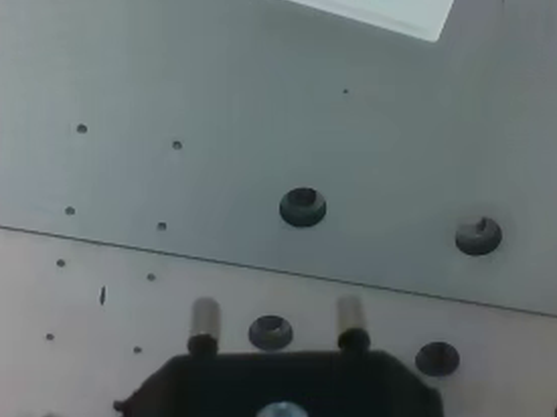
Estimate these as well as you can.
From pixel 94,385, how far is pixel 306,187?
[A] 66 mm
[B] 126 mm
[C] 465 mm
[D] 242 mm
B
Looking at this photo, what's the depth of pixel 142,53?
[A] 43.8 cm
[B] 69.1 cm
A
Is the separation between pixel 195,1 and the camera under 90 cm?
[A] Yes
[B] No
A
